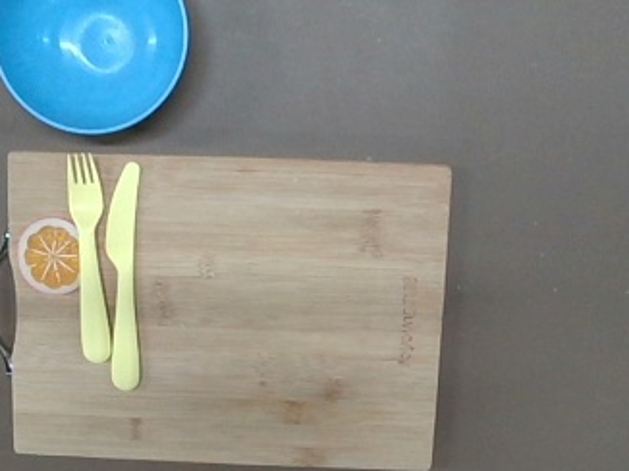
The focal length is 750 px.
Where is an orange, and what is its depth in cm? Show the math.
Pixel: (49, 251)
Edges: (48, 219), (48, 292)
Apparent size = 292 - 219 = 73 px
Real size ≈ 5.5 cm
Distance = focal length × real size / apparent size = 750 × 5.5 / 73 = 56.5 cm
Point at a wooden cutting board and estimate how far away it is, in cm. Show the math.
Pixel: (292, 275)
Edges: (17, 304), (441, 318)
Apparent size = √((441 - 17)² + (318 - 304)²) = 424 px
Real size ≈ 32.2 cm
Distance = focal length × real size / apparent size = 750 × 32.2 / 424 = 57.0 cm
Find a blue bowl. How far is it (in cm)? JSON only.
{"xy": [87, 14], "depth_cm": 53.6}
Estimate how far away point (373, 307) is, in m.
0.563
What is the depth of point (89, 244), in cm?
55.6
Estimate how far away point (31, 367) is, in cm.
57.6
